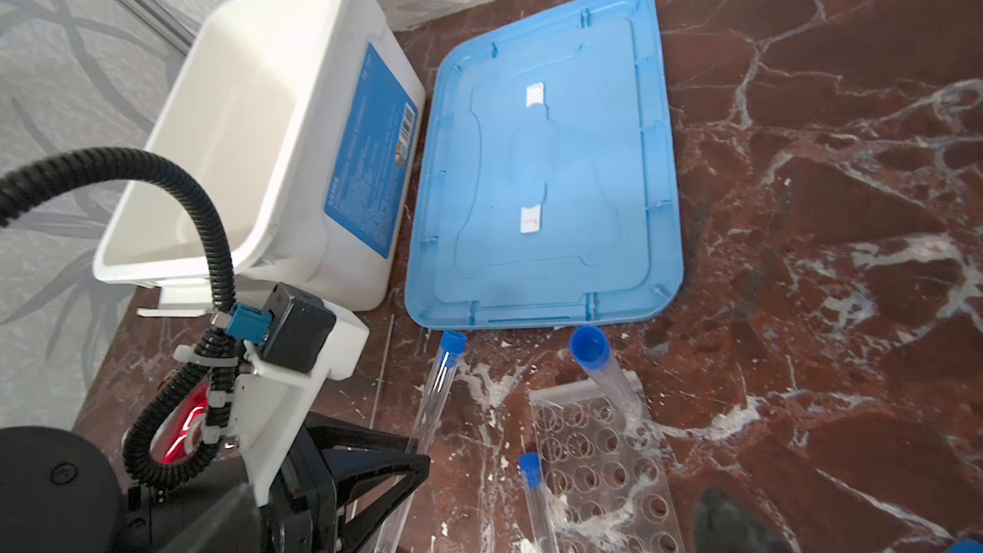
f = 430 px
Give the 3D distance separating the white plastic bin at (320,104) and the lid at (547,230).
about 21.9 cm

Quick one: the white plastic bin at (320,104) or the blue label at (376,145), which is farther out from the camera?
the blue label

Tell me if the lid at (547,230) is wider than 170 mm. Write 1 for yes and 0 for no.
1

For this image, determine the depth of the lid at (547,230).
about 39.1 cm

